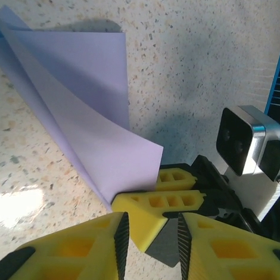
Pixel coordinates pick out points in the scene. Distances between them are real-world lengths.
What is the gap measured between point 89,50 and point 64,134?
0.049 meters

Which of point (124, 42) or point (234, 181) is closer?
point (124, 42)

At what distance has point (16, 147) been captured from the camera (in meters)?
0.118

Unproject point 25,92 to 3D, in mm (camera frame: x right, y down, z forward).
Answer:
(-55, -23, 114)

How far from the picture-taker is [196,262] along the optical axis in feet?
0.200

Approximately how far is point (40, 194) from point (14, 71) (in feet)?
0.224

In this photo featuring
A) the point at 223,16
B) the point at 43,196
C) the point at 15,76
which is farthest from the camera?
the point at 223,16

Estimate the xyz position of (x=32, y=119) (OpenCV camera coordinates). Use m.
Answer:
(-0.055, -0.010, 0.120)

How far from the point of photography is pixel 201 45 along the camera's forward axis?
0.233 m

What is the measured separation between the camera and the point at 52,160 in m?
0.135

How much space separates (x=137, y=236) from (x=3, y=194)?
0.283 ft

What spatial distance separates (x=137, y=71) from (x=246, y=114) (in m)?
0.084

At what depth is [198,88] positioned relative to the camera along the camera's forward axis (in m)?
0.252

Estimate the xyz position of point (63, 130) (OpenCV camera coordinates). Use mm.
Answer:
(-42, -5, 130)

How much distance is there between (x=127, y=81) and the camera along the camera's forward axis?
6.50 inches

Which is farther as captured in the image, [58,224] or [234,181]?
[234,181]

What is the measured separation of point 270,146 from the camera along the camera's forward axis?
0.144 m

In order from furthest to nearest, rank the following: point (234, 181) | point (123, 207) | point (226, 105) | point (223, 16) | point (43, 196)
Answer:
point (226, 105) > point (223, 16) > point (234, 181) > point (123, 207) > point (43, 196)

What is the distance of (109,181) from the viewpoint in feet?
0.512

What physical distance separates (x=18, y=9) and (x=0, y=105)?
0.042 meters

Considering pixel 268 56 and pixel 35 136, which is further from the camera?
pixel 268 56

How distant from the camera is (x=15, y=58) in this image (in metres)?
0.106

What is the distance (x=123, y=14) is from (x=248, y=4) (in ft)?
0.809
